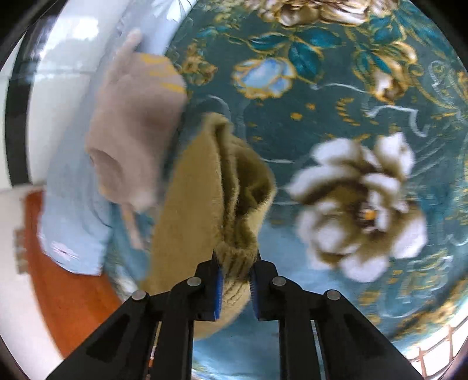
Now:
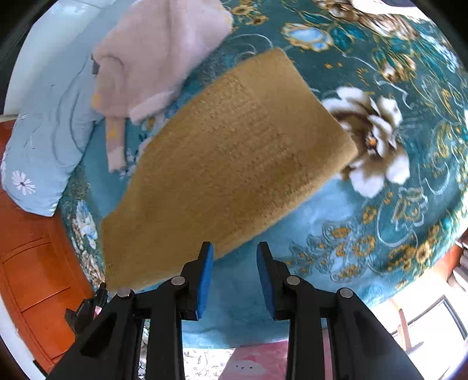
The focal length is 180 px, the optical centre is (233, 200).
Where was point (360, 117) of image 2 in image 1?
[349, 184]
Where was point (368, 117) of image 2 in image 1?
[362, 179]
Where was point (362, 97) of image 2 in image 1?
[350, 150]
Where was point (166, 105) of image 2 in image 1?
[156, 198]
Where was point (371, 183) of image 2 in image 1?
[370, 267]
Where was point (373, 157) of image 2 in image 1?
[372, 236]
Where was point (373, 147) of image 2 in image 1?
[372, 221]
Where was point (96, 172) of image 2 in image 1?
[125, 245]
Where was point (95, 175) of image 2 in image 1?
[125, 248]
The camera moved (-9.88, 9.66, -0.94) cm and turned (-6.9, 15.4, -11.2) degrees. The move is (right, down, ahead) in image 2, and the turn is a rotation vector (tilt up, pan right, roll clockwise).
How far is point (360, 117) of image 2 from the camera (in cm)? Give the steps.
Match in image 1: (349, 184)
Lens distortion: too large to triangulate
Estimated depth ≈ 17.9 cm
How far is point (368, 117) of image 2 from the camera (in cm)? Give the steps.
Match in image 1: (362, 179)
Lens distortion: too large to triangulate
Estimated depth ≈ 17.3 cm
